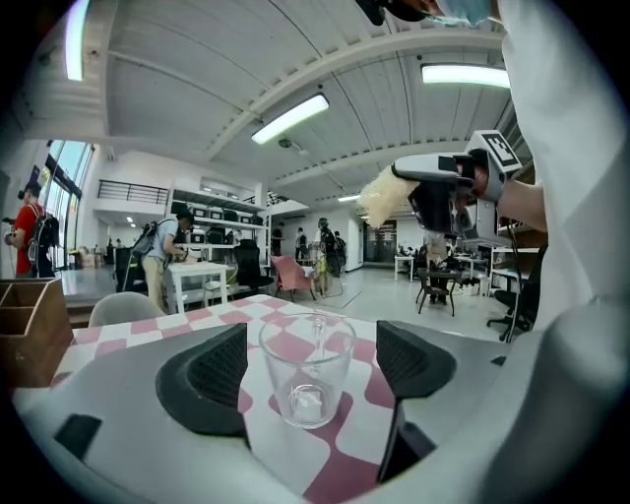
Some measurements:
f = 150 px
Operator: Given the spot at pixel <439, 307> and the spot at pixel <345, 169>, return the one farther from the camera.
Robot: The spot at pixel <345, 169>.
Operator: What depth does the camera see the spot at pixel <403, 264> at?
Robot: Around 5.64 meters.
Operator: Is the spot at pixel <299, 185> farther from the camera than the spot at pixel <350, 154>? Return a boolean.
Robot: True
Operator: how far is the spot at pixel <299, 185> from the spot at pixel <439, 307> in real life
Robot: Around 4.41 meters.
